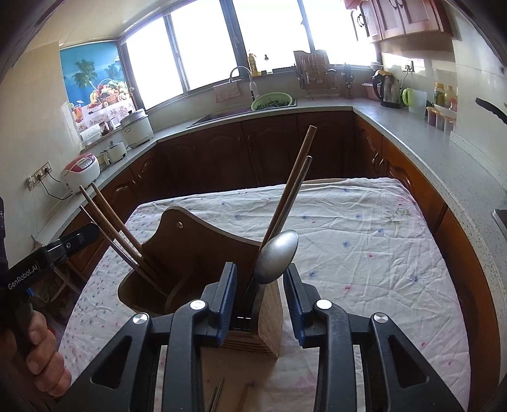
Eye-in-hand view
length (the metal spoon @ [277, 254]) (centimeters): 3.6
which nearer the rice cooker @ [136, 127] or the kettle @ [388, 96]: kettle
